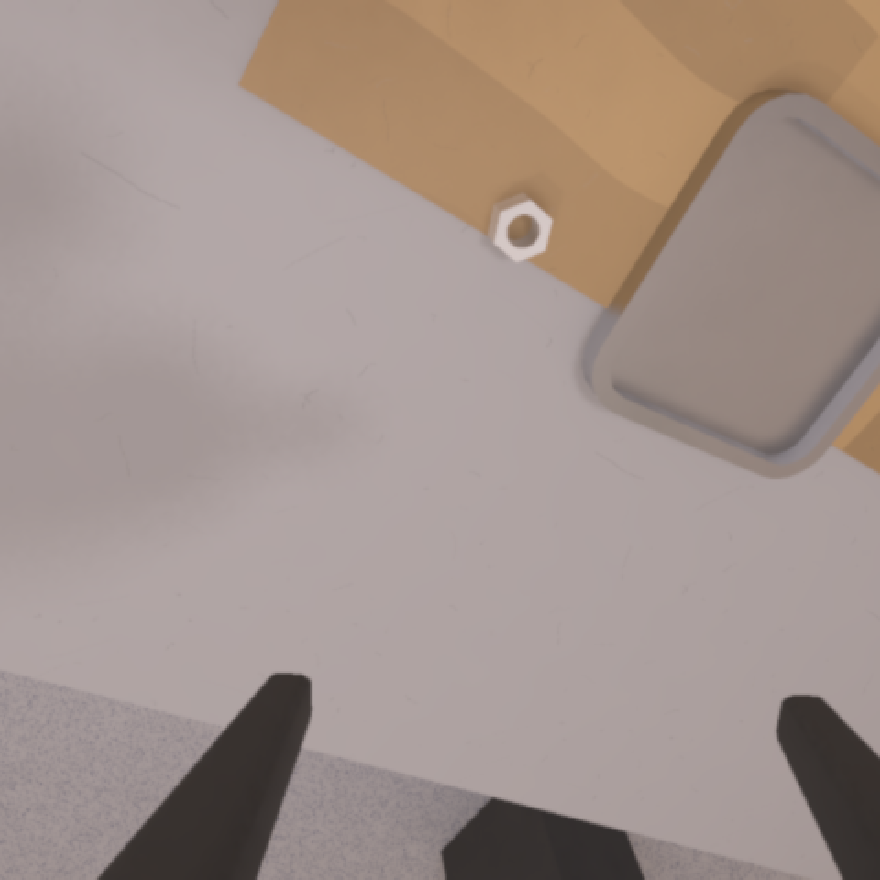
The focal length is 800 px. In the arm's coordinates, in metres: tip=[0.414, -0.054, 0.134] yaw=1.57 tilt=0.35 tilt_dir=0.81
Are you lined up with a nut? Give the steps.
Nut: at (534, 235)
Going straight down, the gripper lands at: (372, 231)
Offset right in the picture ≈ 0.057 m
Offset up in the picture ≈ 0.000 m
Picture right, in the arm's axes = (cos(yaw), sin(yaw)) = (cos(1.57), sin(1.57)) = (0.001, 1.000)
Picture up, in the arm's axes = (-sin(yaw), cos(yaw)) = (-1.000, 0.001)
Move = offset right × picture right + offset up × picture up = 0.057 × (0.001, 1.000) + 0.000 × (-1.000, 0.001) = (0.000, 0.057) m
New position = tip + move = (0.414, -0.054) + (0.000, 0.057) = (0.414, 0.003) m
Distance to move = √(0.000² + 0.057²) = 0.057 m
Lined up (within 0.02 m)? 0.057 ≥ 0.02, so no
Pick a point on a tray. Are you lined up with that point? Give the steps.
Tray: at (778, 288)
Going straight down, the gripper lands at: (372, 231)
Offset right in the picture ≈ 0.164 m
Offset up in the picture ≈ -0.025 m
Picture right, in the arm's axes = (cos(yaw), sin(yaw)) = (cos(1.57), sin(1.57)) = (0.001, 1.000)
Picture up, in the arm's axes = (-sin(yaw), cos(yaw)) = (-1.000, 0.001)
Move = offset right × picture right + offset up × picture up = 0.164 × (0.001, 1.000) + (-0.025) × (-1.000, 0.001) = (0.025, 0.164) m
New position = tip + move = (0.414, -0.054) + (0.025, 0.164) = (0.439, 0.110) m
Distance to move = √(0.025² + 0.164²) = 0.166 m
Lined up (within 0.02 m)? 0.166 ≥ 0.02, so no
